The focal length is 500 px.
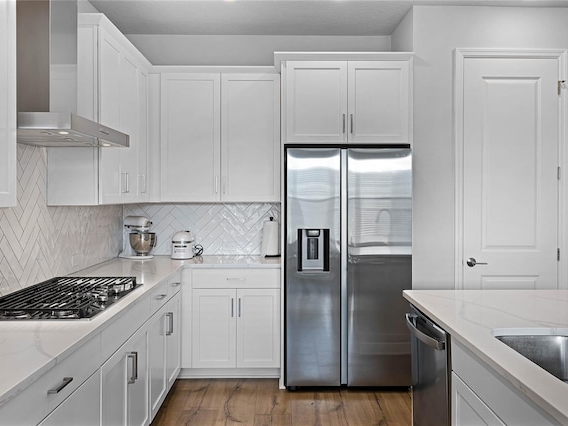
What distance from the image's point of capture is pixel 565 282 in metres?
3.60

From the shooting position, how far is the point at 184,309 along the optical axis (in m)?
3.69

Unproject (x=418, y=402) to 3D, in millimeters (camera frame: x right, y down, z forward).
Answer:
(592, 834, 2183)

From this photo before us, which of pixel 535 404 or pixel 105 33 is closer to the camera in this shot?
pixel 535 404

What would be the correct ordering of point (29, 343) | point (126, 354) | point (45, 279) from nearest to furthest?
point (29, 343) → point (126, 354) → point (45, 279)

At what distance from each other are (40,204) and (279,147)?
1830mm

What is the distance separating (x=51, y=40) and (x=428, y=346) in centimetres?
219

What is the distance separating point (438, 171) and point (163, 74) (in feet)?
7.38

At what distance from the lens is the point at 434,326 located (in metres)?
1.93

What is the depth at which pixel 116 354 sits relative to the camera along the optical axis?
2180 millimetres

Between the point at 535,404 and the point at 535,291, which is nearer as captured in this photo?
the point at 535,404

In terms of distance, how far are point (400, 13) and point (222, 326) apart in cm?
272

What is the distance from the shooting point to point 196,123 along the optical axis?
398 centimetres

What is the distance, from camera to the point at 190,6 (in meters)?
3.69

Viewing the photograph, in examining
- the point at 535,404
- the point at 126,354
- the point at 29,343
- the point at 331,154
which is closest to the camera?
the point at 535,404

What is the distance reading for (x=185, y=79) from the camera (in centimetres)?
397

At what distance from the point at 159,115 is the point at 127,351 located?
2.17 m

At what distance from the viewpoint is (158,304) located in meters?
2.96

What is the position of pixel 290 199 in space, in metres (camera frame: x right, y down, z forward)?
(0.05, -0.09, 3.46)

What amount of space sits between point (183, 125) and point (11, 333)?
2487 mm

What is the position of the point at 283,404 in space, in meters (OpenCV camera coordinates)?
(0.00, 1.28, 3.32)

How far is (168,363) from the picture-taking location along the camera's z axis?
324 cm
